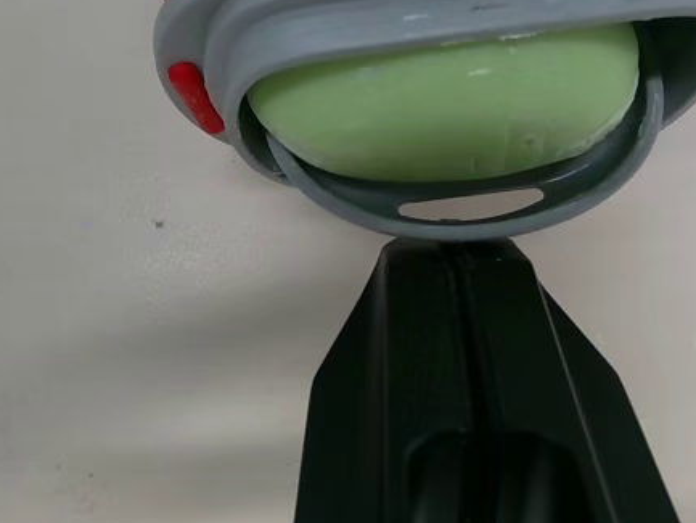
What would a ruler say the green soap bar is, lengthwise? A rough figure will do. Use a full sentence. The estimate for the length of the green soap bar is 4 cm.
